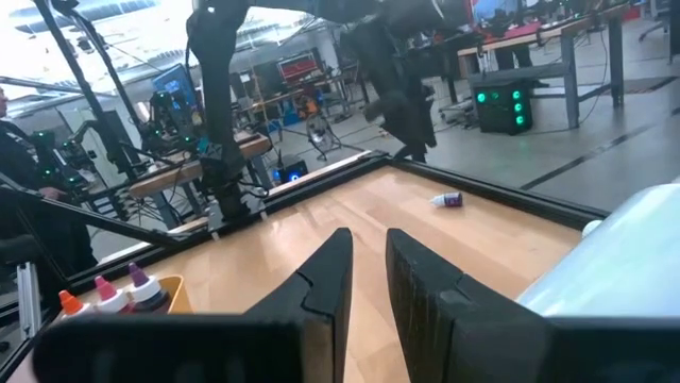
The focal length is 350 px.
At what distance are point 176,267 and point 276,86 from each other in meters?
3.93

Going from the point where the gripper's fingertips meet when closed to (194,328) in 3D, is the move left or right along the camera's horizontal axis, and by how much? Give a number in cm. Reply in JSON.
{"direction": "left", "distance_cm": 2.5}

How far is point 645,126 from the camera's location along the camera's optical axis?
262.7 centimetres

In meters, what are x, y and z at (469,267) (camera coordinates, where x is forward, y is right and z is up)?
(0.386, 0.146, -0.086)

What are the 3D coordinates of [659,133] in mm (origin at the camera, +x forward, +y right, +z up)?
(2452, 2300, 413)

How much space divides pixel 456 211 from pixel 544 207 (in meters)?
0.12

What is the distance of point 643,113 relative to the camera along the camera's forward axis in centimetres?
284.4

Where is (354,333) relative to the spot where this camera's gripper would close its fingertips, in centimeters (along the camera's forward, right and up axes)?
(23.8, 0.5, -12.5)

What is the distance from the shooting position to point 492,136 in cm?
348.1

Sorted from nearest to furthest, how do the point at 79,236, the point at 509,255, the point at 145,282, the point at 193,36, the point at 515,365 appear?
the point at 515,365 < the point at 145,282 < the point at 509,255 < the point at 193,36 < the point at 79,236

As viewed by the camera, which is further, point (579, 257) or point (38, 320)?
point (38, 320)

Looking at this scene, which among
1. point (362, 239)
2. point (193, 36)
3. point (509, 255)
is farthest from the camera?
point (193, 36)

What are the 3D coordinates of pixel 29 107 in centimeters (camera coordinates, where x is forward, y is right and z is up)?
(328.6, -298.4, 79.9)

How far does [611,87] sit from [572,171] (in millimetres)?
1703

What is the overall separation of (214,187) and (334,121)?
13.246ft

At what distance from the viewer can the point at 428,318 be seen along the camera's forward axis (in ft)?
0.22

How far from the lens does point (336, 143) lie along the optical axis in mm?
4210

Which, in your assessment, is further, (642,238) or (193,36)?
(193,36)

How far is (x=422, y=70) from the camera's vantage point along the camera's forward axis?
0.50 m

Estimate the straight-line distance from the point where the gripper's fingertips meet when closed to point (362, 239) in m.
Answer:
0.42

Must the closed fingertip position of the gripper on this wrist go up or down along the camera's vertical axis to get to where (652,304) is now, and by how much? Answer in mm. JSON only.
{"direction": "down", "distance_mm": 20}

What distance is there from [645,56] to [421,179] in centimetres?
483.1

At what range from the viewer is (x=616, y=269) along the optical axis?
0.13 metres

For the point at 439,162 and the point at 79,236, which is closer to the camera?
the point at 79,236

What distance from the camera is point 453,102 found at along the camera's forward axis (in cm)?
444.4

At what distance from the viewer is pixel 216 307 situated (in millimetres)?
475

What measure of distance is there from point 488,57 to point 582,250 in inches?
160.87
